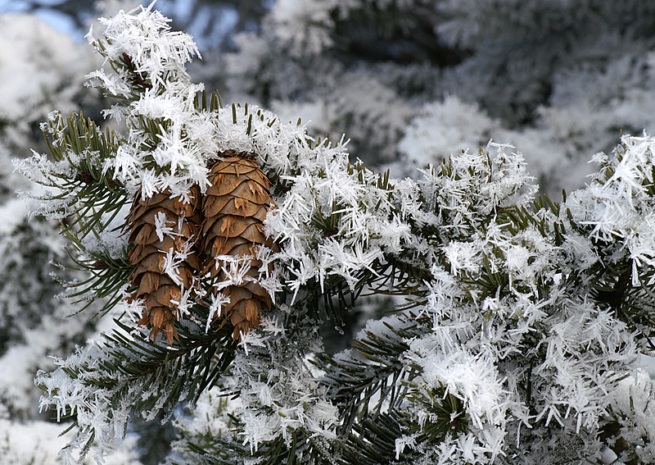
I'm curious how long the pine cone at pixel column 237, row 234 is.

7.3 centimetres

Hey, how wide's the pine cone at pixel column 237, row 234?

2.4 centimetres

will need to grip the cluster of two pine cones at pixel column 201, row 245, how wide is it

6.5 centimetres

